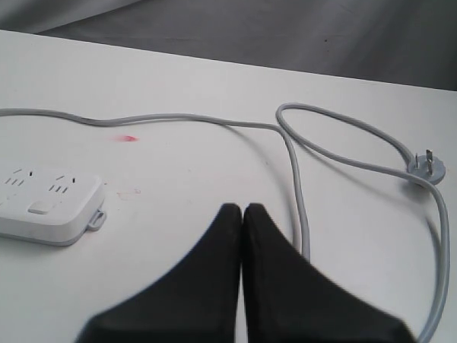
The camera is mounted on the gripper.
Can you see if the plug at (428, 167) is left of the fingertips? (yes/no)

no

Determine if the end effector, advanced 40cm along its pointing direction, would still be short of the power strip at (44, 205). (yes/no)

no

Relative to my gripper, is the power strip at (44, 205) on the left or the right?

left

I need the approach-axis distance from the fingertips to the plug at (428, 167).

28.6cm

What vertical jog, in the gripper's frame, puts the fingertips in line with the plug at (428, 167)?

9.9cm down

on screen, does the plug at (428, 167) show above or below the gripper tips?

above

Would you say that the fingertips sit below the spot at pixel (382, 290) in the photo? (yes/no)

no

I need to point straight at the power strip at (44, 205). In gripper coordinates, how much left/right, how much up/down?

16.5cm left; 9.0cm down

